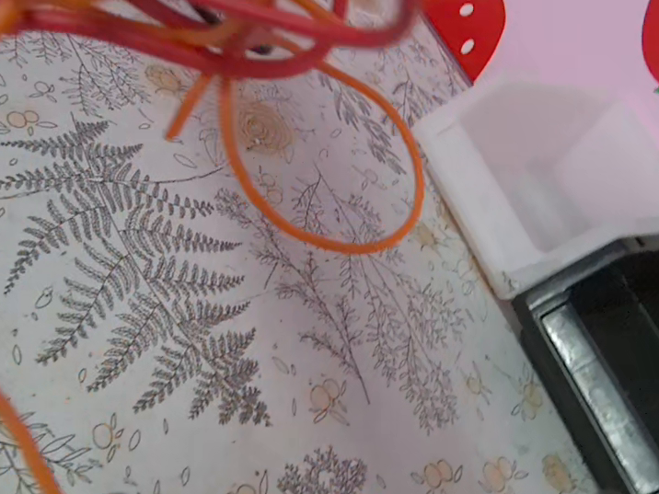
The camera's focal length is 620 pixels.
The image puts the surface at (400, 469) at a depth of 11.1 in.
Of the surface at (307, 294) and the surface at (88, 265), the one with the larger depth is the surface at (307, 294).
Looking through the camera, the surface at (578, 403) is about 12.5 in away.
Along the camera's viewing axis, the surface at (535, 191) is 18.6 in out.
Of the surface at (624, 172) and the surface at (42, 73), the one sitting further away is the surface at (624, 172).
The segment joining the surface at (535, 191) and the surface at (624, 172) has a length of 2.7 in.
